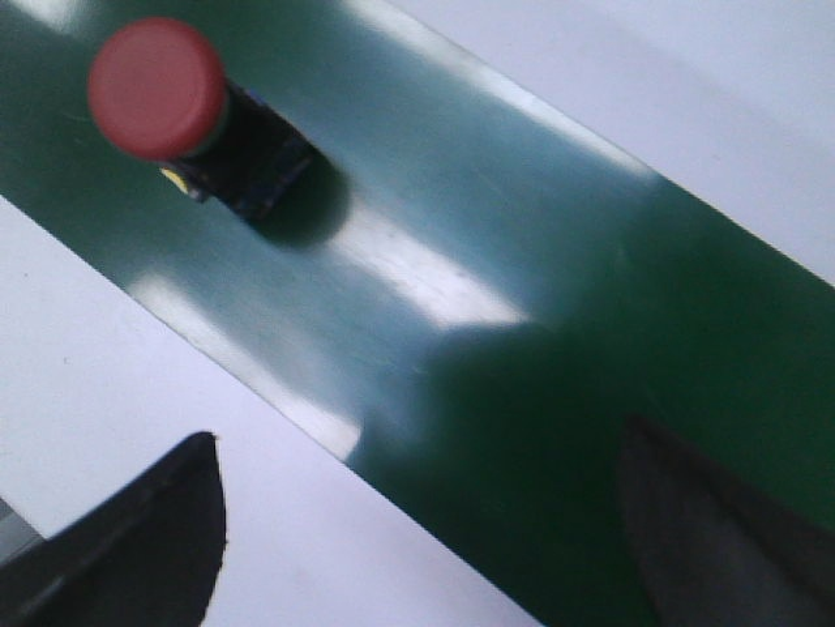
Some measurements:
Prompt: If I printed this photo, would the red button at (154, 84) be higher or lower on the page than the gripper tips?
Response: higher

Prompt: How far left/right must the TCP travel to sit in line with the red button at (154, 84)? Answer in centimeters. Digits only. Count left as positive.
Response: 5.8

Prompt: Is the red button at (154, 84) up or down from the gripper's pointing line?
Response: up

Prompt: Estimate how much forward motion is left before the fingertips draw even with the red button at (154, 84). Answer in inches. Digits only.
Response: 1.8

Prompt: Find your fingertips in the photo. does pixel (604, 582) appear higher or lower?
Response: lower

